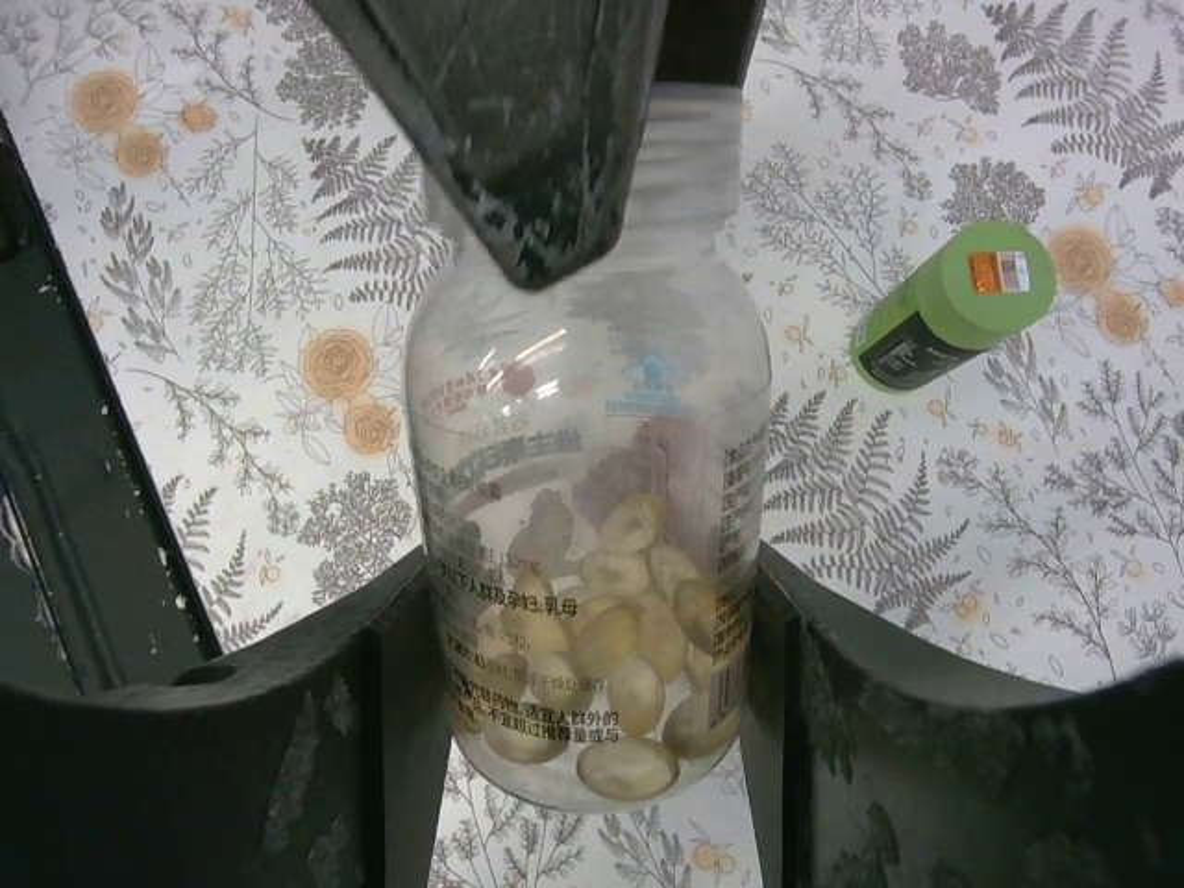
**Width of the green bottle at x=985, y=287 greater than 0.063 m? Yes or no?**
No.

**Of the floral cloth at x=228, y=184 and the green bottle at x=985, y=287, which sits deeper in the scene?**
The floral cloth.

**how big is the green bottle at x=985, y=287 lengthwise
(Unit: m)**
0.109 m.

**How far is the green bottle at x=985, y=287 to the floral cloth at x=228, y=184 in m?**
0.400 m.

